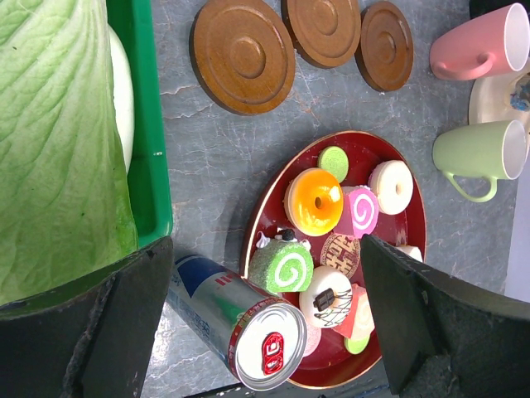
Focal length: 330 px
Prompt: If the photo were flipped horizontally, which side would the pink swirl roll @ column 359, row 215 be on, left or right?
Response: left

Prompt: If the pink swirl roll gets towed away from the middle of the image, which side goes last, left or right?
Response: left

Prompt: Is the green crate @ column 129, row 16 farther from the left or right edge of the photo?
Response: right

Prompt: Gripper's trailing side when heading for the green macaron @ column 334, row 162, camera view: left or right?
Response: left

